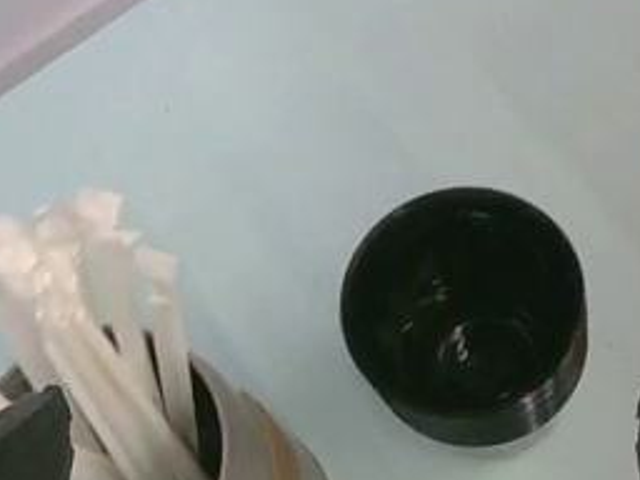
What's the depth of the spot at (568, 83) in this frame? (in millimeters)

533 millimeters.

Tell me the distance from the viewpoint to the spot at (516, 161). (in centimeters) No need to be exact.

52 centimeters.

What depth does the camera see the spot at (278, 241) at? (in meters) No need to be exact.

0.54 meters.

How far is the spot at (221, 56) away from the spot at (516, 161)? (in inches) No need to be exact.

8 inches.

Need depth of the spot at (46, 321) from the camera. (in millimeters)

325 millimeters.

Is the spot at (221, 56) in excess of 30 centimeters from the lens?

Yes.

